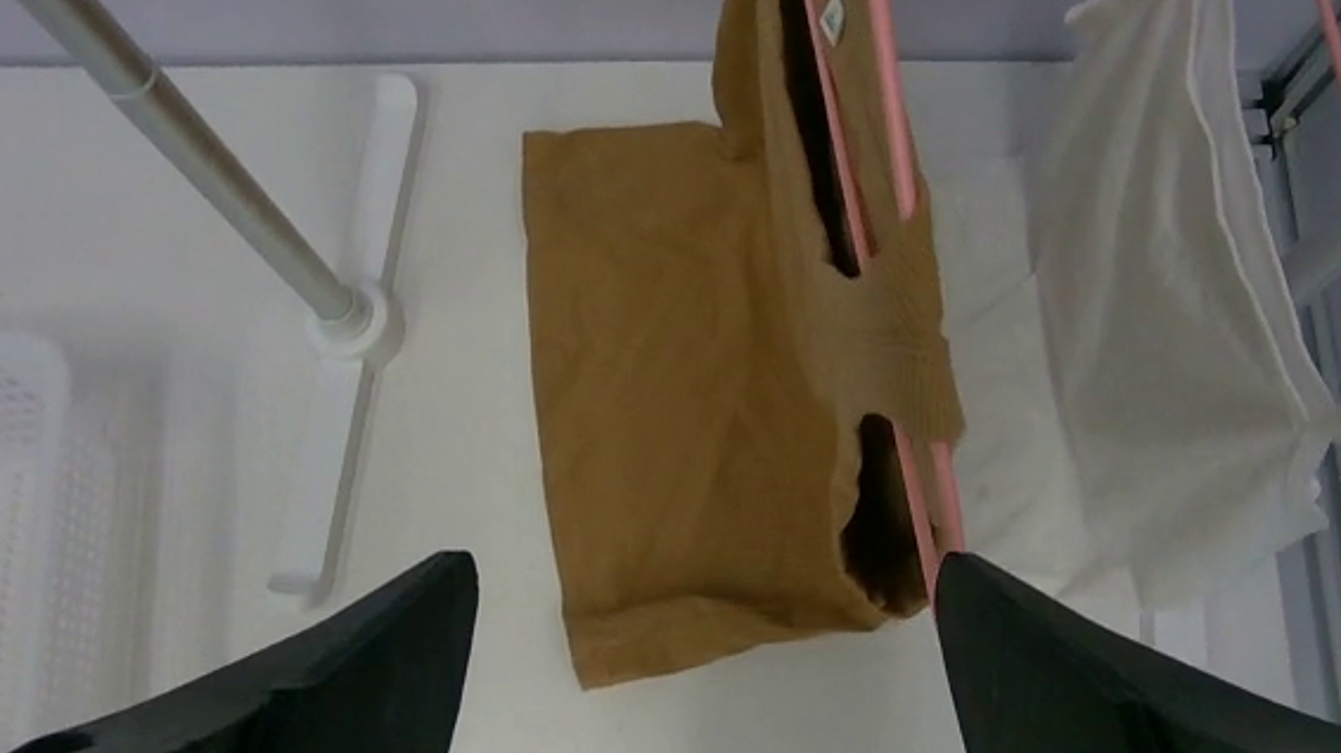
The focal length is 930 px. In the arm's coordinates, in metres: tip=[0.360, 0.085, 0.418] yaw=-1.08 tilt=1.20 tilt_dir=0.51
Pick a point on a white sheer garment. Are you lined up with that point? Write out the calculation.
White sheer garment: at (1178, 344)
Where the gripper would land if lowered vertically: (746, 708)
Gap right in the picture ≈ 0.198 m
Gap up in the picture ≈ 0.145 m
Picture right, in the arm's axes = (cos(yaw), sin(yaw)) = (cos(-1.08), sin(-1.08)) = (0.471, -0.882)
Picture up, in the arm's axes = (-sin(yaw), cos(yaw)) = (0.882, 0.471)
Move = gap right × picture right + gap up × picture up = 0.198 × (0.471, -0.882) + 0.145 × (0.882, 0.471) = (0.221, -0.106) m
Target = tip + move = (0.360, 0.085) + (0.221, -0.106) = (0.581, -0.021) m
Distance to move = √(0.221² + (-0.106)²) = 0.245 m
Lined up (within 0.02 m)? 0.245 ≥ 0.02, so no
